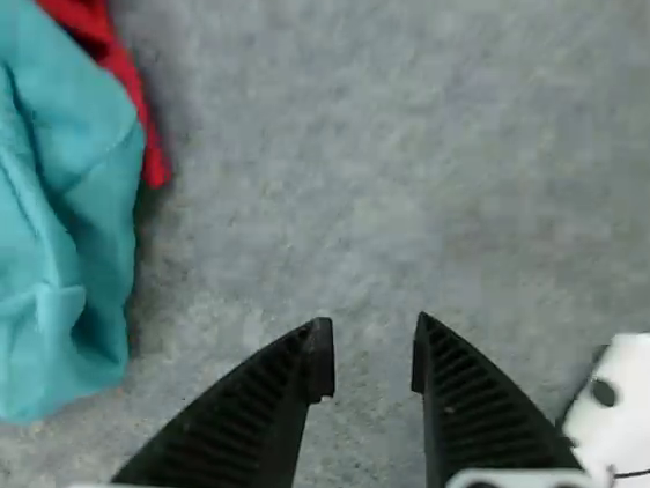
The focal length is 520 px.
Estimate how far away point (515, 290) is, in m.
0.192
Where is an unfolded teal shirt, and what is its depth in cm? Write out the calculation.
Location: (58, 230)
Edges: (72, 39), (72, 399)
Apparent size = 399 − 39 = 360 px
Actual size ≈ 10.7 cm
Distance from the camera = focal length × actual size / apparent size = 520 × 10.7 / 360 = 15.5 cm
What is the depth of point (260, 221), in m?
0.180
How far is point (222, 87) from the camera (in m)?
0.169
